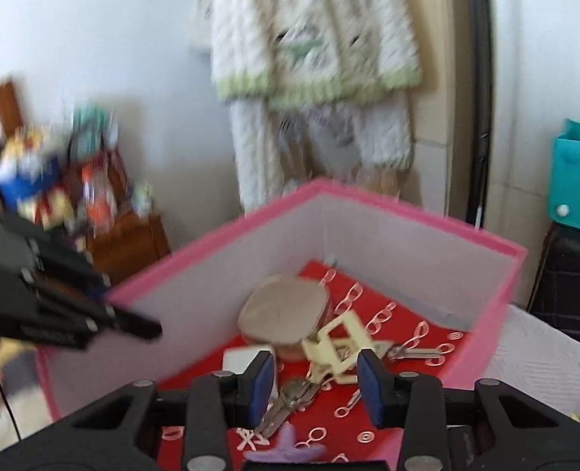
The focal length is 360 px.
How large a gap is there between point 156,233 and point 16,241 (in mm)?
858

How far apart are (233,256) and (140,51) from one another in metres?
1.21

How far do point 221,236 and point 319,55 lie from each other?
2.260ft

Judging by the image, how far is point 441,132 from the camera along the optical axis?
1.07 metres

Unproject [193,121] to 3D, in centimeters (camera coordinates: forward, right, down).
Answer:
(137.7, -38.5, -45.7)

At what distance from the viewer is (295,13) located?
2.480 ft

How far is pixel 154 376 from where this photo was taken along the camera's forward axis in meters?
0.28

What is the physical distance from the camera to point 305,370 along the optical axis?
0.921ft

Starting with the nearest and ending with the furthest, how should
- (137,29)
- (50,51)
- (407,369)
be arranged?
(407,369)
(50,51)
(137,29)

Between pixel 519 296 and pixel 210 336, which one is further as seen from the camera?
pixel 519 296

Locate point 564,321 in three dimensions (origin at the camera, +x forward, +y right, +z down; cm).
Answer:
(66.3, 64.3, 18.4)

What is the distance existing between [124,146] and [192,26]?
527 millimetres

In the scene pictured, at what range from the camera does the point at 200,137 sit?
55.87 inches

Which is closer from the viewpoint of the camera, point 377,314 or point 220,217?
point 377,314

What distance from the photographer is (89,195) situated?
36.84 inches

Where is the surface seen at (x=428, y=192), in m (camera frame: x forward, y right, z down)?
(1.212, 0.479, -0.157)

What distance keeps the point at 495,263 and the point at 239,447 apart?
0.23 m

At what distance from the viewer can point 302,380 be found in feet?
0.88

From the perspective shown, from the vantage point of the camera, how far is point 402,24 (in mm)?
862

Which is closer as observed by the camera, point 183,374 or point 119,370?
point 119,370

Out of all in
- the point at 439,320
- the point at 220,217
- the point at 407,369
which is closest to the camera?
the point at 407,369

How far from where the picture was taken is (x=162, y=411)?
0.08 m

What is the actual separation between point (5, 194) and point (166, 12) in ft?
2.79
